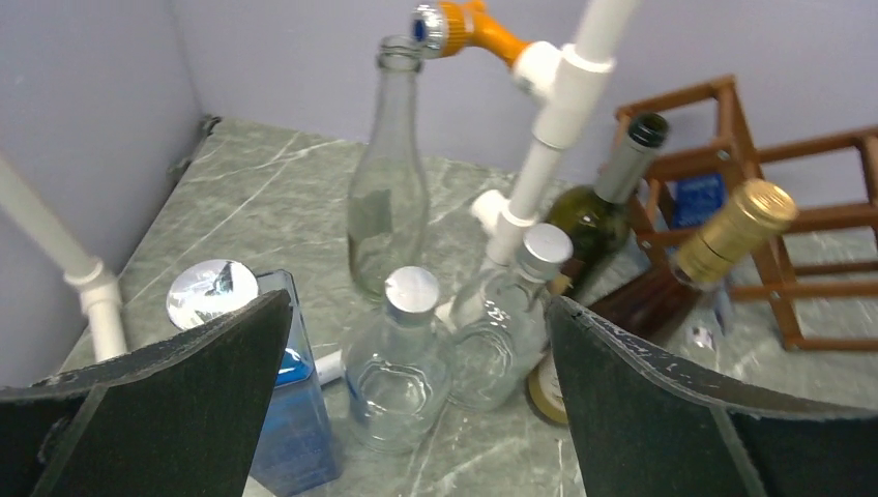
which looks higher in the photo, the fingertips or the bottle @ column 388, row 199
the bottle @ column 388, row 199
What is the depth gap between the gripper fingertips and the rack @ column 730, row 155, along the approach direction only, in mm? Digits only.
251
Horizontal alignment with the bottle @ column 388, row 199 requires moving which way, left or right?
left
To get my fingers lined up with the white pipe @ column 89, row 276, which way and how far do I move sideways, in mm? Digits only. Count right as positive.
-343
